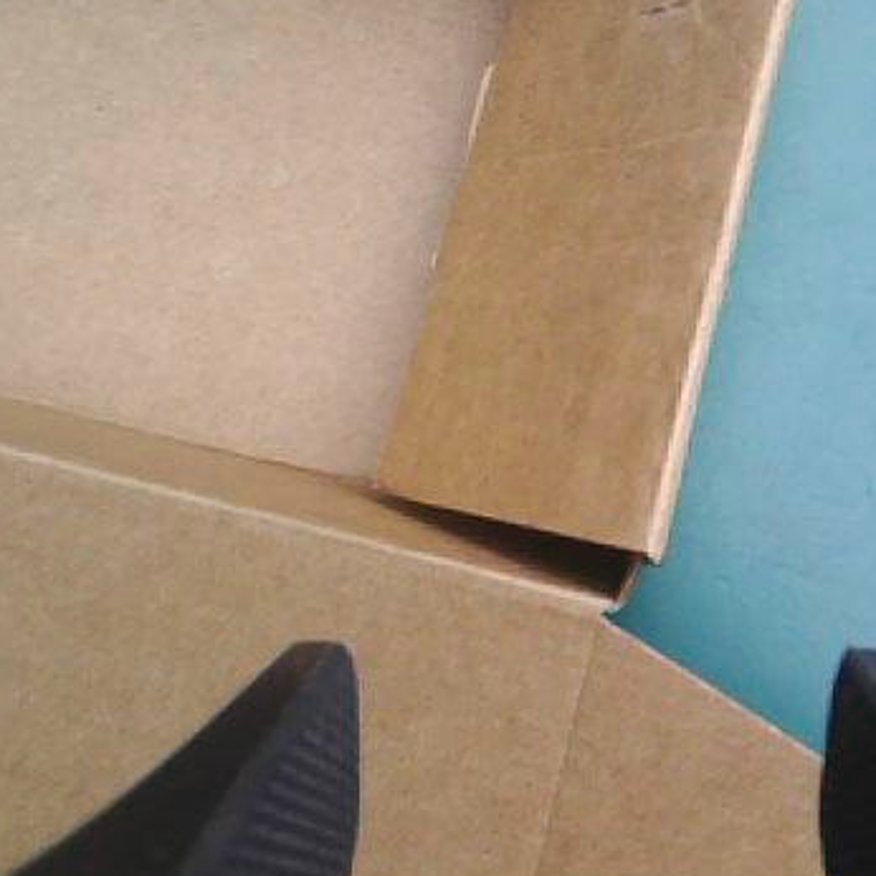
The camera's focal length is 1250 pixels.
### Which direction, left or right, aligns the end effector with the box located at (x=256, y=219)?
left

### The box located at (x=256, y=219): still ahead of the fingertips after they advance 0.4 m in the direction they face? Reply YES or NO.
NO

